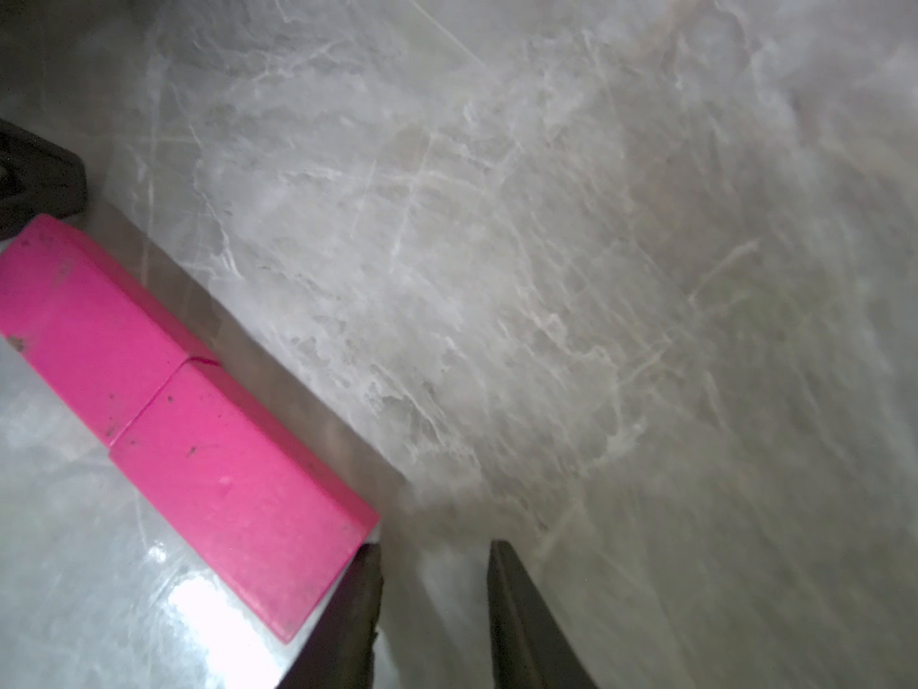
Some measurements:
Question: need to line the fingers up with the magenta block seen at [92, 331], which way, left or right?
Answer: I'd say left.

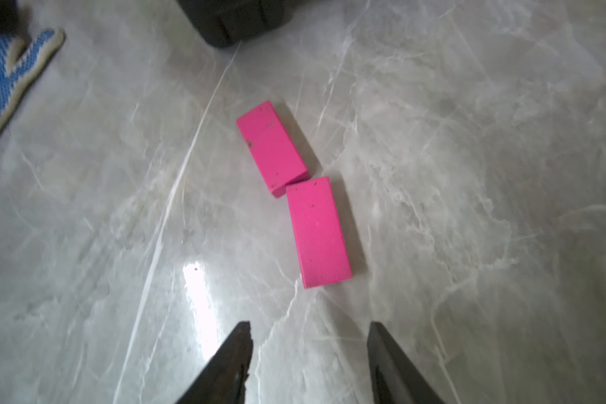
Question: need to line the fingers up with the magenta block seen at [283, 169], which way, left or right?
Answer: I'd say left.

